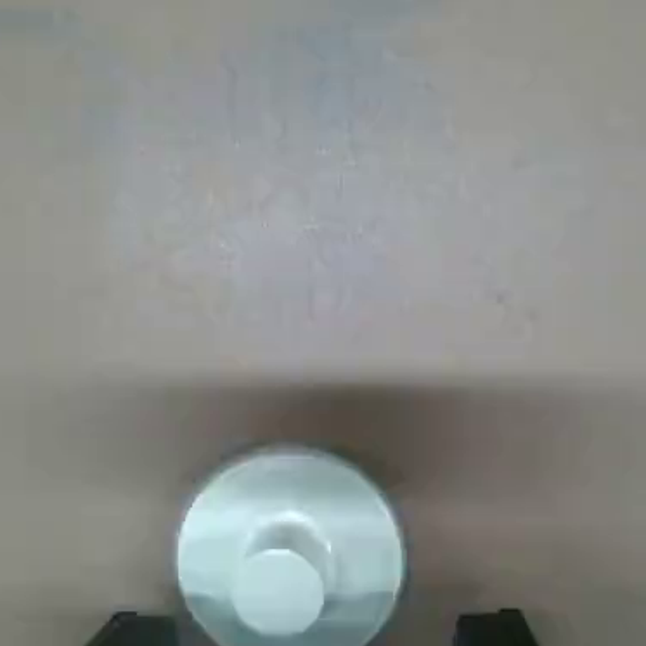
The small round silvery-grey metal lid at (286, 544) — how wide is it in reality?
Approx. 5.9 centimeters
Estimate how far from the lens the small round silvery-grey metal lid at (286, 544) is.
Approx. 16.6 centimeters
